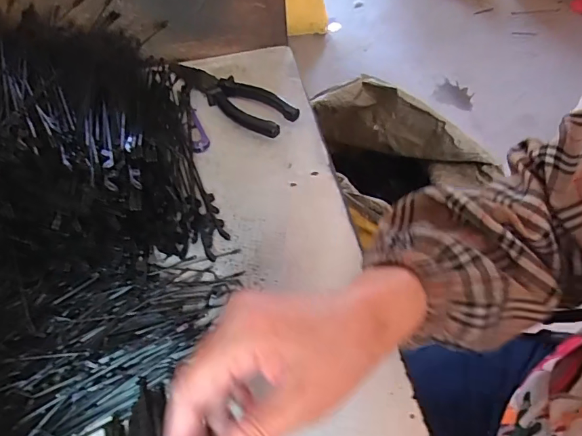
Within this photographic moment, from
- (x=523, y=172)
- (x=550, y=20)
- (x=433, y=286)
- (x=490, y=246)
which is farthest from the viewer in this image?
(x=550, y=20)

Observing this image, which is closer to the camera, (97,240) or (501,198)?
(501,198)

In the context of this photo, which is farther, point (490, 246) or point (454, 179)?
point (454, 179)

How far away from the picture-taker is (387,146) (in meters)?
0.860

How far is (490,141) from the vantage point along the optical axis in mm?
1532

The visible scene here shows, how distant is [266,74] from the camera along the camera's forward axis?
50.6 centimetres

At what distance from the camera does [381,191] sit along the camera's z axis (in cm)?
82.2

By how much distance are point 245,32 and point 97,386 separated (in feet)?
1.337

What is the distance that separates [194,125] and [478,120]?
1.372m

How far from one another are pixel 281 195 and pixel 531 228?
0.204 meters

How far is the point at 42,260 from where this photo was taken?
13.37 inches

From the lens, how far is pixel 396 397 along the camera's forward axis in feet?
0.970

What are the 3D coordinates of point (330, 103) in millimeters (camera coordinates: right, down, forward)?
(68, -197, 772)

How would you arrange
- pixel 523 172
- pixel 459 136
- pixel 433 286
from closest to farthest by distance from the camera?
pixel 433 286
pixel 523 172
pixel 459 136

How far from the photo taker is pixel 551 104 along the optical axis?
1.583m

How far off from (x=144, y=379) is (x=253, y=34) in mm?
400

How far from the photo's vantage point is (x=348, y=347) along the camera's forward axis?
227mm

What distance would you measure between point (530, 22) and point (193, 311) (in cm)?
215.2

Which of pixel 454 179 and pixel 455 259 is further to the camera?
pixel 454 179

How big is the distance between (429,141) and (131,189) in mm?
571

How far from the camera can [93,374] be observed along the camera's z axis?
0.306m

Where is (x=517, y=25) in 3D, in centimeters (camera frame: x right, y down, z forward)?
(97.4, -82.7, 191.8)

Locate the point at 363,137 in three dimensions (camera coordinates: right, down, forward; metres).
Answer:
(0.137, -0.151, 0.843)
